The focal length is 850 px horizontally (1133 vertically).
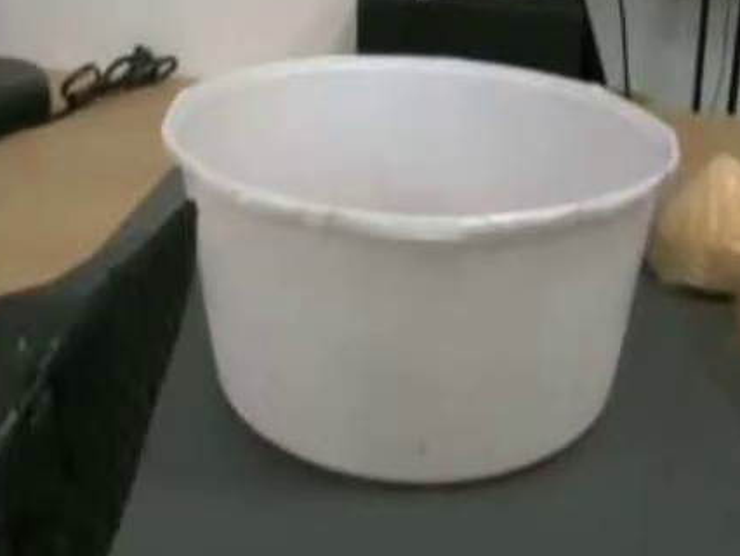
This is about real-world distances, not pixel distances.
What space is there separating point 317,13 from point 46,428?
81.3cm

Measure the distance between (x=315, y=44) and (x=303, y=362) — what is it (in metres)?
0.596

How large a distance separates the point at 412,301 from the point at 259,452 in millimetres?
101

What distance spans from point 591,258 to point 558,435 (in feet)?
0.215

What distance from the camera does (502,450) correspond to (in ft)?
1.098

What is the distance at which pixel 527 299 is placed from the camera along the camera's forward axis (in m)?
0.304

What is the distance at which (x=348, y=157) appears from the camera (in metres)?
0.482

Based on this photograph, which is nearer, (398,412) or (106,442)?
(106,442)

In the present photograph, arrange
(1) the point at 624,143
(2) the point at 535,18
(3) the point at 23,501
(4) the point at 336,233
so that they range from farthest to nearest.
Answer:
(2) the point at 535,18 → (1) the point at 624,143 → (4) the point at 336,233 → (3) the point at 23,501

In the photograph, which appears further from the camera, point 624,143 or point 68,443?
point 624,143

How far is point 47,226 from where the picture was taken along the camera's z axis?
21.88 inches

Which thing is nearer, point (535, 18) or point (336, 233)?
point (336, 233)

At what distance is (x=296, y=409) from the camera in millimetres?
336

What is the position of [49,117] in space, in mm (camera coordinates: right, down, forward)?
(-268, -103, 742)

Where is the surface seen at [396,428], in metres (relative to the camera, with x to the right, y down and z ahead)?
(0.012, 0.042, 0.323)

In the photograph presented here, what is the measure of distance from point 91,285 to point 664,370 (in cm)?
36.0

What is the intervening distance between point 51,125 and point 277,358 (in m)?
0.478

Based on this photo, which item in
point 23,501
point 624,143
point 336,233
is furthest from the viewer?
point 624,143

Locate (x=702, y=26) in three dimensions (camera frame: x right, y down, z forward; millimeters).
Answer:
(1121, -634, 2722)

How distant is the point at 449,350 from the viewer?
0.307 m

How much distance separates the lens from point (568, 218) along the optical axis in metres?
0.292

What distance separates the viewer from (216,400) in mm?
392

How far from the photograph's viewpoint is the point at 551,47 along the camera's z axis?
0.722m
